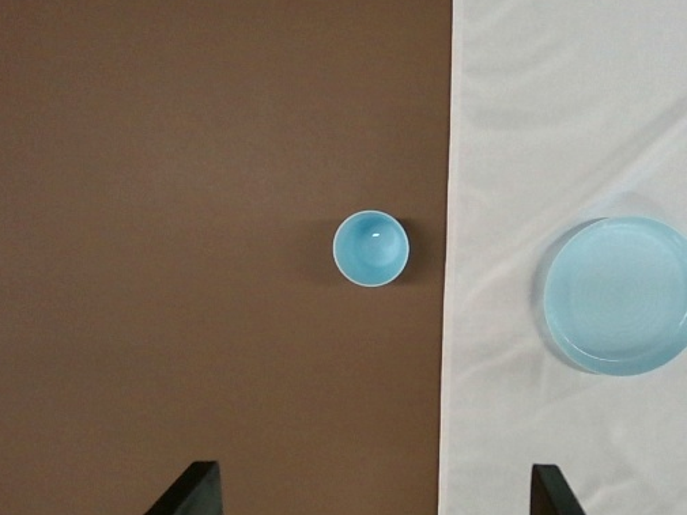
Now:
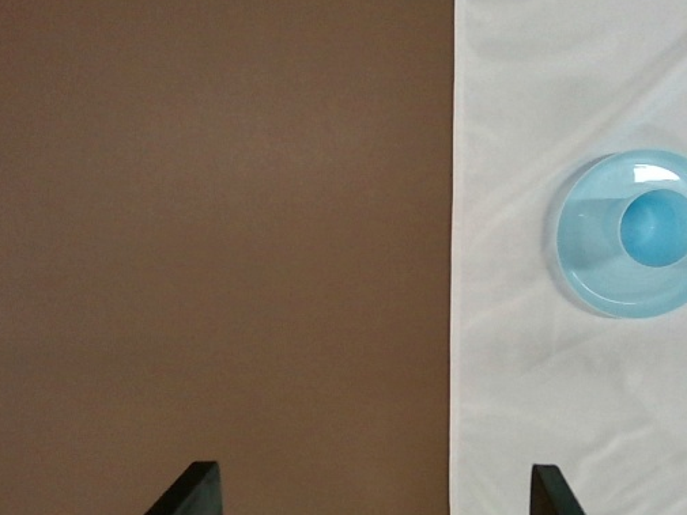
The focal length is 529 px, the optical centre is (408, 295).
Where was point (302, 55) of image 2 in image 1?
[305, 117]
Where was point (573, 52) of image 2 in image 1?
[563, 123]
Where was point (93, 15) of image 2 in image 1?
[104, 74]
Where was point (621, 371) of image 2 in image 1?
[605, 425]
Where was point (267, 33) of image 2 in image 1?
[272, 95]
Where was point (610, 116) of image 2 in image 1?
[597, 183]
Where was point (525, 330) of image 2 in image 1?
[514, 384]
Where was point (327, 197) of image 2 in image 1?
[324, 252]
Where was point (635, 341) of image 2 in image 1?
[619, 397]
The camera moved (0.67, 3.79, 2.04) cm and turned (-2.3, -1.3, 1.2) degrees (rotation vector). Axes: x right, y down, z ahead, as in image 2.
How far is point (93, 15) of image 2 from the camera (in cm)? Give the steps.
Same point in image 1: (104, 74)
Lens distortion: small
Without the rotation = (104, 74) rotated by (2.3, 1.3, -1.2) degrees = (110, 58)
Disparity in y = 58 - 15 = 43 px
Pixels from centre = 58 - 295 = -237 px
Depth = (focal length * move down - pixels from centre * move ahead) / disparity = (529 * 3.79 - (-237) * 2.04) / 43 = (2004.91 - (-483.48)) / 43 = 2488.39 / 43 = 57.9 cm
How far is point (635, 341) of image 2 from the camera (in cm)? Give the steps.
Same point in image 1: (619, 397)
Lens distortion: small
Without the rotation = (619, 397) rotated by (2.3, 1.3, -1.2) degrees = (633, 371)
Disparity in y = 371 - 341 = 30 px
Pixels from centre = 371 - 295 = 76 px
Depth = (focal length * move down - pixels from centre * move ahead) / disparity = (529 * 3.79 - 76 * 2.04) / 30 = (2004.91 - 155.04) / 30 = 1849.87 / 30 = 61.7 cm
